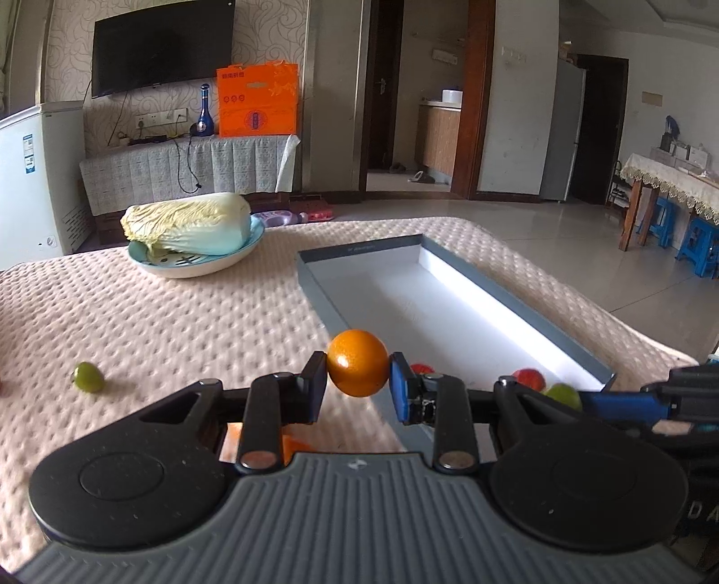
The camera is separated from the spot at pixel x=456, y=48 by 2.97 m.
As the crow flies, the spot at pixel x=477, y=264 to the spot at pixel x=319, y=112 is 1.82 m.
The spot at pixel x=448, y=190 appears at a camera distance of 2.78 m.
